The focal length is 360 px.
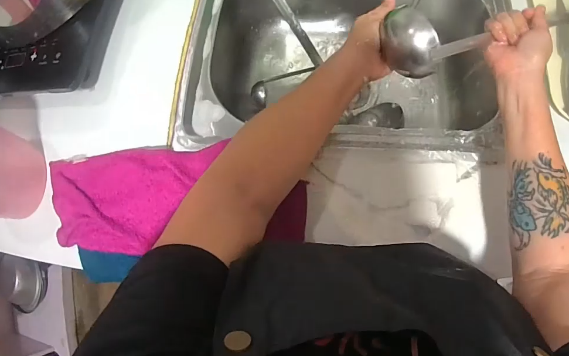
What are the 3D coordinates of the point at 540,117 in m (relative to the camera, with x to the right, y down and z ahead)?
(0.249, -0.059, 0.288)

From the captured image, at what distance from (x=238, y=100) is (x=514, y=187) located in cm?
42.1

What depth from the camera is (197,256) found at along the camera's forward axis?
23.9cm

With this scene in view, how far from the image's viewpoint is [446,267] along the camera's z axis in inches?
10.48

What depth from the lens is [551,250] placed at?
0.25m

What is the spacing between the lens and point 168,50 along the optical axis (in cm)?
43.7

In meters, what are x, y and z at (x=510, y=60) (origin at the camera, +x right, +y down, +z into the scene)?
(0.229, -0.123, 0.307)

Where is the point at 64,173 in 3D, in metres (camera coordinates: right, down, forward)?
(-0.289, -0.003, 0.406)

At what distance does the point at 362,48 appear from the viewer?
384mm

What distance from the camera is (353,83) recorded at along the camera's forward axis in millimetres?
382

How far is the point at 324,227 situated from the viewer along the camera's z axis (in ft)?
1.29

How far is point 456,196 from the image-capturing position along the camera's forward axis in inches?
15.36

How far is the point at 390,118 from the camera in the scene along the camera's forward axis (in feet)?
1.81
